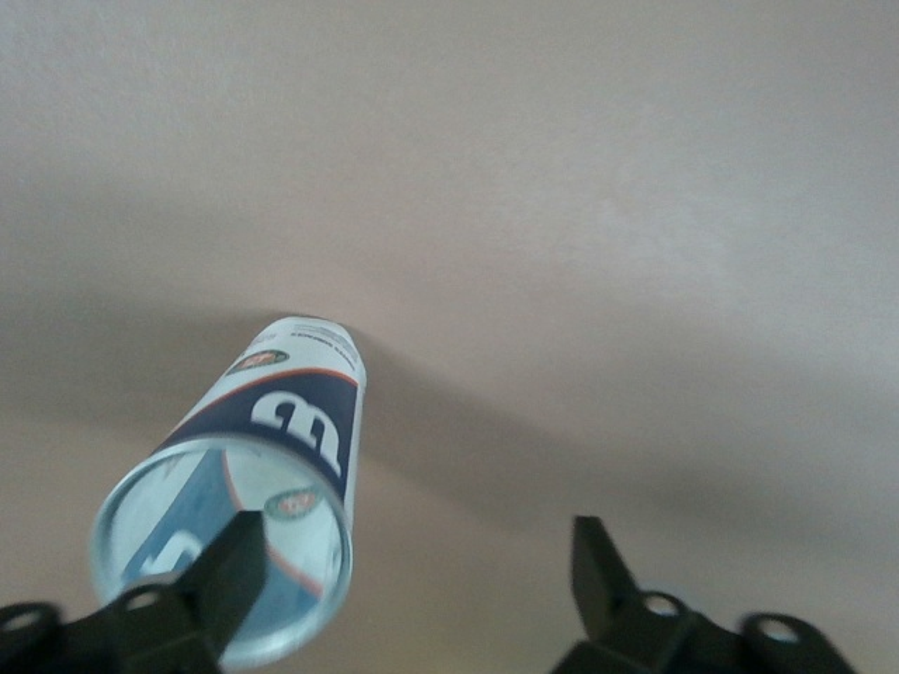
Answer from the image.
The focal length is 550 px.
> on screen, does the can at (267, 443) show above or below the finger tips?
Above
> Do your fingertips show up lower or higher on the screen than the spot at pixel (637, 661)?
Higher
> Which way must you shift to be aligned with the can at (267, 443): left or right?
Left
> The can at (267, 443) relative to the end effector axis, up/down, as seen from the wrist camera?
3.2 cm up
